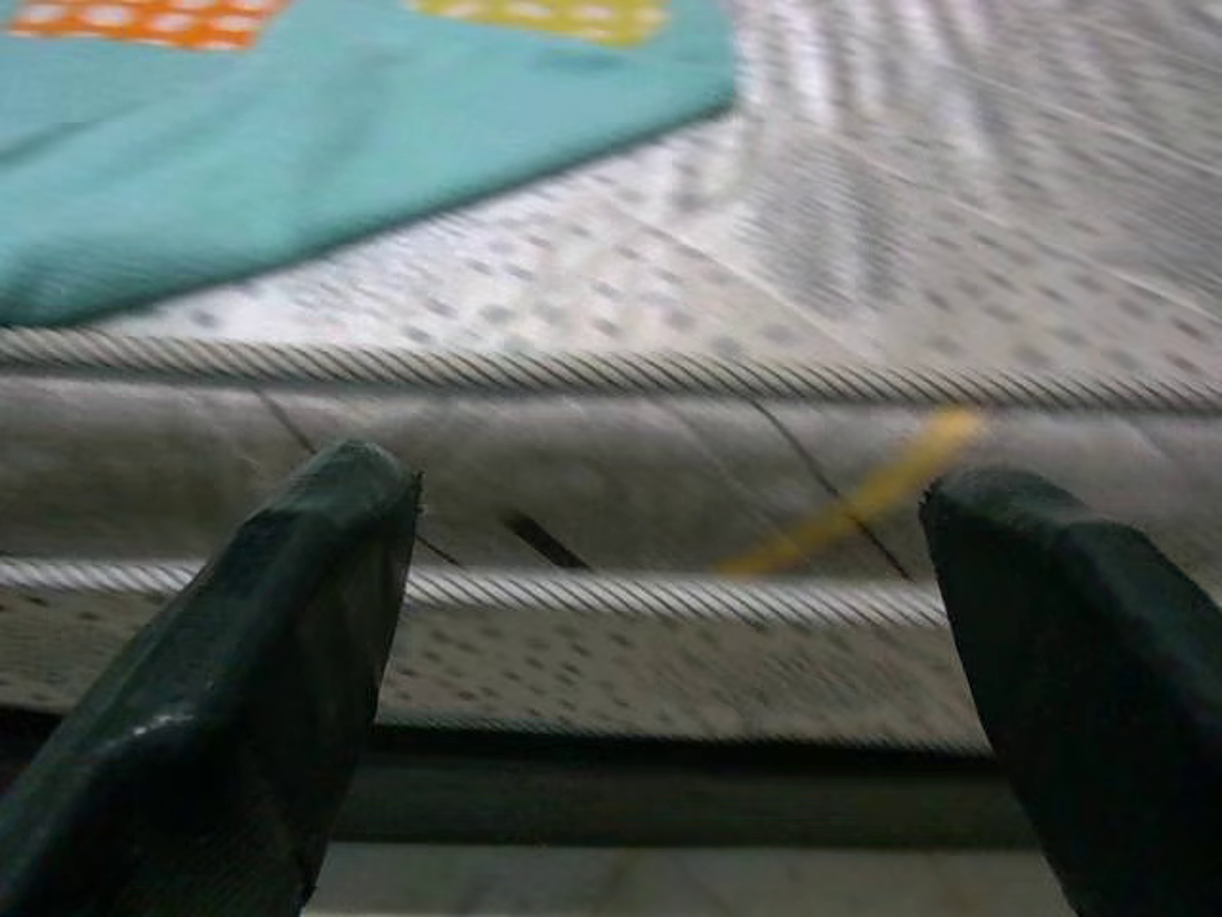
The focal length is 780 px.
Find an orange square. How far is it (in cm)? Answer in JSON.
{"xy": [239, 33], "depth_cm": 36.1}
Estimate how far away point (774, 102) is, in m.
0.354
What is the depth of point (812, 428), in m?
0.233
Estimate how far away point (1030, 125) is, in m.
0.353
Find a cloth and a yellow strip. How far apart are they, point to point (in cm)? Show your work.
Cloth: at (167, 170), depth ≈ 27.1 cm
Yellow strip: at (951, 428), depth ≈ 23.5 cm
Gap in the image plane ≈ 27.2 cm
Depth gap = 27.1 - 23.5 = 3.6 cm
Straight-line distance = √(gap in the image plane² + depth gap²) = √(27.2² + 3.6²) = 27.4 cm
